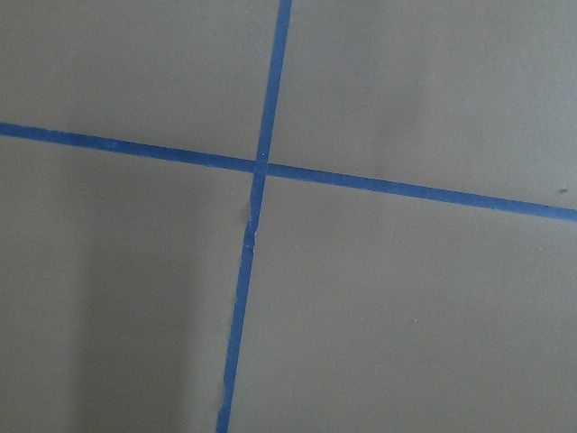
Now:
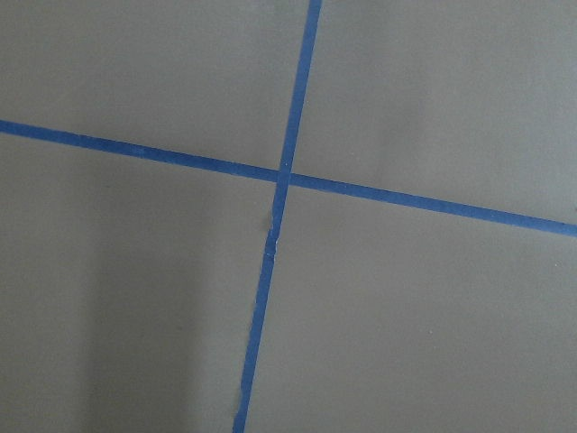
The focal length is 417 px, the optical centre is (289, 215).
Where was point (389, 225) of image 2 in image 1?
[370, 213]
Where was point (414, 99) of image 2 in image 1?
[391, 84]
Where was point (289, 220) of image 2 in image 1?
[268, 211]
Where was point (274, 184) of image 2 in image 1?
[251, 175]
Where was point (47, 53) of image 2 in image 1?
[14, 48]
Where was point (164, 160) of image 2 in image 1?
[138, 153]
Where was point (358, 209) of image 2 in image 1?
[337, 198]
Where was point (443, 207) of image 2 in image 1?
[424, 194]
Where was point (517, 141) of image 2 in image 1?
[498, 123]
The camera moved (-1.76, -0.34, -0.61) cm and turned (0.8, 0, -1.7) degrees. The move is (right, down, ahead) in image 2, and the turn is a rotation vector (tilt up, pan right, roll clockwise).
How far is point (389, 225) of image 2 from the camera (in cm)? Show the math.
Match in image 1: (370, 213)
Lens distortion: small
Without the rotation = (370, 213) rotated by (-0.8, 0, 1.7) degrees = (370, 221)
Parallax in x = 370 - 389 = -19 px
Pixels from centre = 370 - 289 = 81 px
Depth = (focal length · move right - pixels from centre · move ahead) / parallax = (417 · (-1.76) - 81 · (-0.61)) / (-19) = (-733.92 - (-49.41)) / (-19) = -684.51 / (-19) = 36.0 cm
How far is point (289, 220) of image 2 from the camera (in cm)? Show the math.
Match in image 1: (268, 211)
Lens distortion: small
Without the rotation = (268, 211) rotated by (-0.8, 0, 1.7) degrees = (268, 216)
Parallax in x = 268 - 289 = -21 px
Pixels from centre = 268 - 289 = -21 px
Depth = (focal length · move right - pixels from centre · move ahead) / parallax = (417 · (-1.76) - (-21) · (-0.61)) / (-21) = (-733.92 - 12.81) / (-21) = -746.73 / (-21) = 35.6 cm
